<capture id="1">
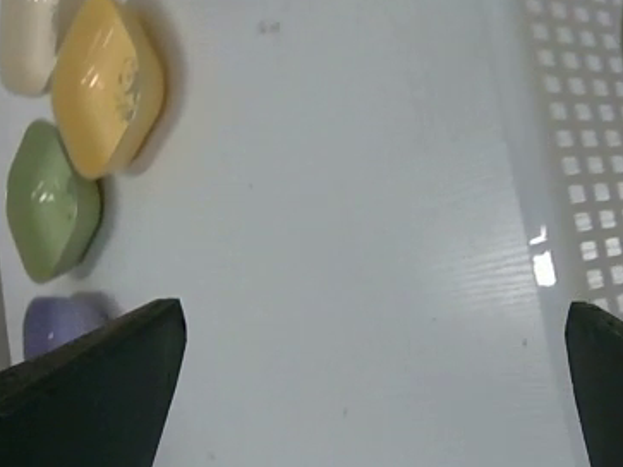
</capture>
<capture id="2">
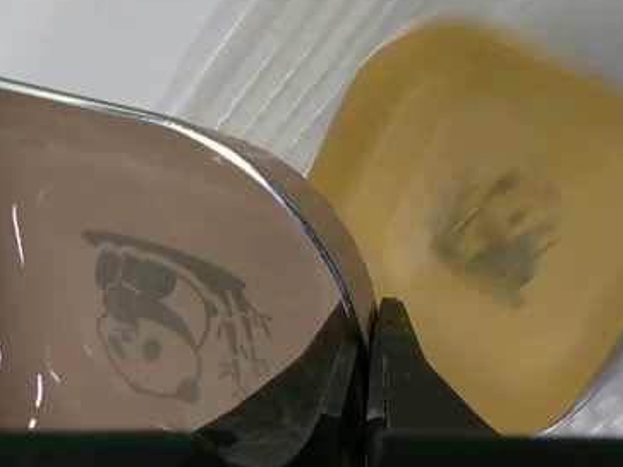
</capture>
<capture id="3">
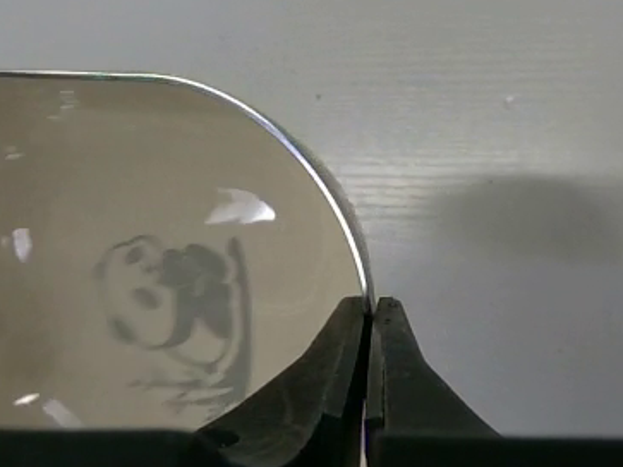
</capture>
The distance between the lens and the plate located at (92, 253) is 7.8 in.
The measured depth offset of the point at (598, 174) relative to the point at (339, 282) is 5.2 in.
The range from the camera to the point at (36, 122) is 7.4 in.
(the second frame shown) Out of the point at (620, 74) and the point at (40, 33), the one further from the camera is the point at (40, 33).
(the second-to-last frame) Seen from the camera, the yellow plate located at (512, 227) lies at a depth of 10.8 in.
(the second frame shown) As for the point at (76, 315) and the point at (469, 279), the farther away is the point at (469, 279).
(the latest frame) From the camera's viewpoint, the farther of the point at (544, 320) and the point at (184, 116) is the point at (544, 320).
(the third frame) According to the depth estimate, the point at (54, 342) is 8.3 in from the camera.
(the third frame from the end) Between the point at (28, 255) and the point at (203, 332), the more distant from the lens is the point at (28, 255).
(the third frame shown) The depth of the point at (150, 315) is 7.8 in.
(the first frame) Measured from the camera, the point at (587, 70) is 9.8 in away.
